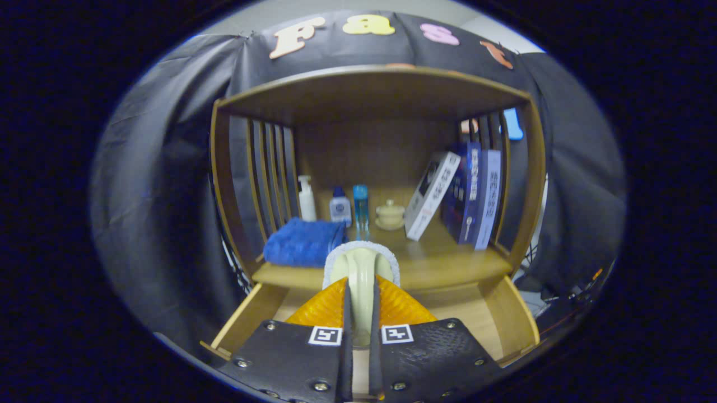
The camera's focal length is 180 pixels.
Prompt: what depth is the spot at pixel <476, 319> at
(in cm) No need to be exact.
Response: Roughly 27 cm.

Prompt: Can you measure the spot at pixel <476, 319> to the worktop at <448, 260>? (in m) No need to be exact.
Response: It's about 0.19 m.

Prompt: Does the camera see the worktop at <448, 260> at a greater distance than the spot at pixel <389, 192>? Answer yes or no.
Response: No

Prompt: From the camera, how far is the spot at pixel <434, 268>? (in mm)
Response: The camera is 323 mm from the spot at pixel <434, 268>.

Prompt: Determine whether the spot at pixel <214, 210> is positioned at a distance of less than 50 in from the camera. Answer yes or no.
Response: Yes

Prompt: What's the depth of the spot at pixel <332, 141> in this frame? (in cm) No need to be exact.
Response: I'd estimate 54 cm.

